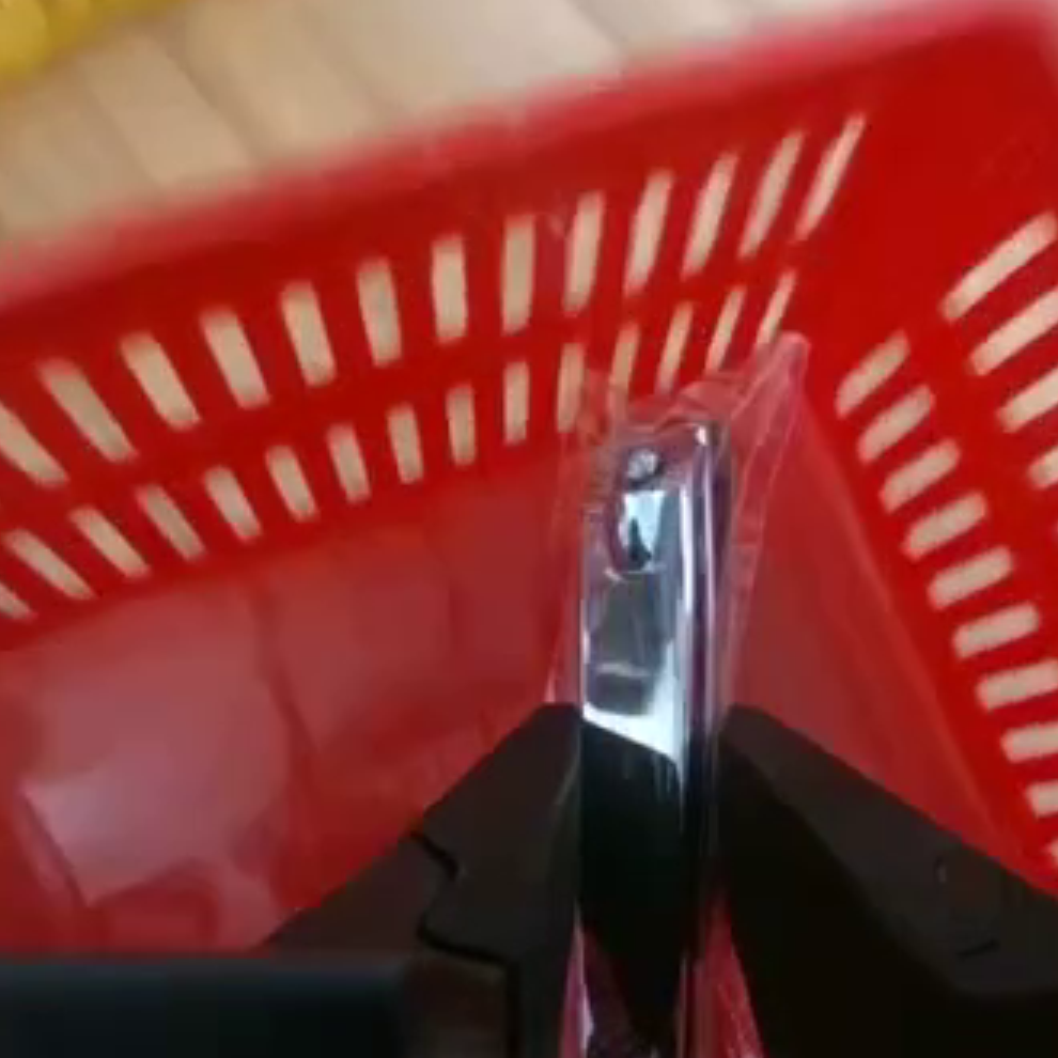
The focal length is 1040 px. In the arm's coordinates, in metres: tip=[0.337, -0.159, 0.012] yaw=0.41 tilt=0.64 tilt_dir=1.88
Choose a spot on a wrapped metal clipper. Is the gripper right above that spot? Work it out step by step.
Wrapped metal clipper: pixel (642, 639)
Spot straight below the gripper: (669, 744)
Offset right in the picture: about -0.004 m
Offset up in the picture: about 0.009 m
Picture right, in the arm's axes = (cos(yaw), sin(yaw)) = (cos(0.41), sin(0.41)) = (0.917, 0.399)
Picture up, in the arm's axes = (-sin(yaw), cos(yaw)) = (-0.399, 0.917)
Move = offset right * picture right + offset up * picture up = -0.004 * (0.917, 0.399) + 0.009 * (-0.399, 0.917) = (-0.007, 0.007) m
New position = tip + move = (0.337, -0.159) + (-0.007, 0.007) = (0.330, -0.152) m
Length of the move = sqrt((-0.007)^2 + 0.007^2) = 0.010 m
Lined up (within 0.02 m)? 0.010 < 0.02, so yes
